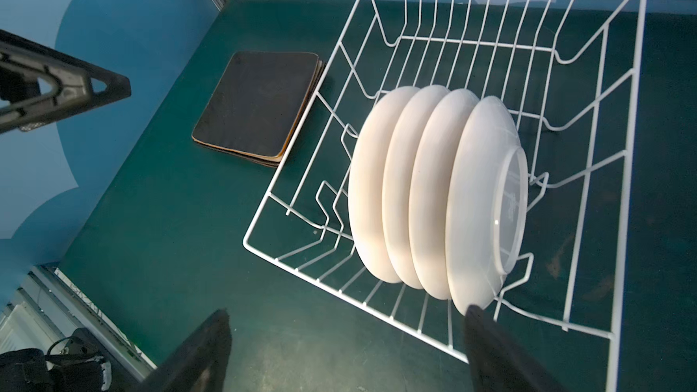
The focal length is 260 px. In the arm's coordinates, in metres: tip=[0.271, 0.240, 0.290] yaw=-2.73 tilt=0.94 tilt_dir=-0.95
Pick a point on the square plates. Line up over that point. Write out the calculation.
Square plates: at (257, 108)
Where the gripper would land: (398, 307)
Gap right in the image ≈ -0.219 m
Gap up in the image ≈ 0.305 m
Image right, in the arm's axes = (cos(yaw), sin(yaw)) = (cos(-2.73), sin(-2.73)) = (-0.916, -0.400)
Image up, in the arm's axes = (-sin(yaw), cos(yaw)) = (0.400, -0.916)
Move = gap right * image right + gap up * image up = -0.219 * (-0.916, -0.400) + 0.305 * (0.400, -0.916) = (0.323, -0.192) m
Target = tip + move = (0.271, 0.240) + (0.323, -0.192) = (0.594, 0.048) m
Distance to move = sqrt(0.323^2 + (-0.192)^2) = 0.376 m
Lined up to begin with (within 0.02 m)? 0.376 >= 0.02, so no
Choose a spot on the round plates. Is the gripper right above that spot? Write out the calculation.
Round plates: at (430, 194)
Where the gripper would land: (398, 307)
Gap right in the image ≈ 0.045 m
Gap up in the image ≈ 0.075 m
Image right, in the arm's axes = (cos(yaw), sin(yaw)) = (cos(-2.73), sin(-2.73)) = (-0.916, -0.400)
Image up, in the arm's axes = (-sin(yaw), cos(yaw)) = (0.400, -0.916)
Move = gap right * image right + gap up * image up = 0.045 * (-0.916, -0.400) + 0.075 * (0.400, -0.916) = (-0.011, -0.087) m
Target = tip + move = (0.271, 0.240) + (-0.011, -0.087) = (0.260, 0.153) m
Distance to move = sqrt((-0.011)^2 + (-0.087)^2) = 0.088 m
Lined up (within 0.02 m)? 0.088 >= 0.02, so no
